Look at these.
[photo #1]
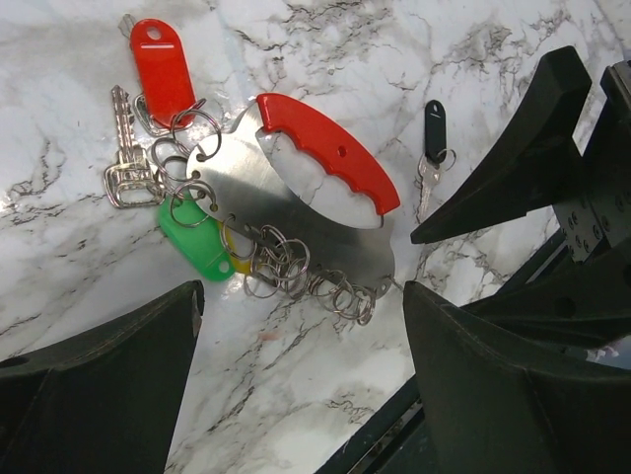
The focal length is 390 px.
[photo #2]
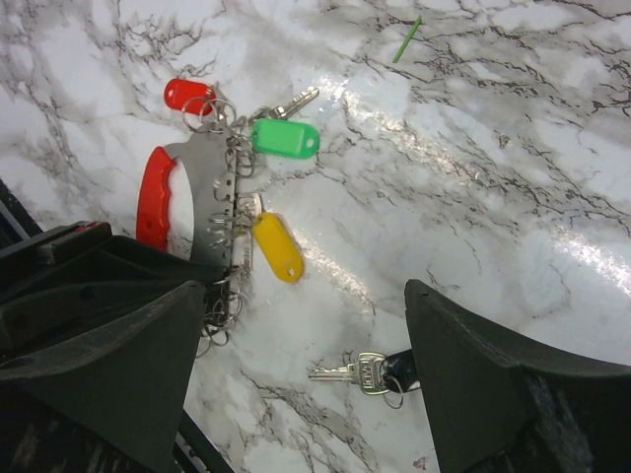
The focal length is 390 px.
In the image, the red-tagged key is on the left.
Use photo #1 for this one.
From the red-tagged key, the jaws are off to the right as seen in the photo.
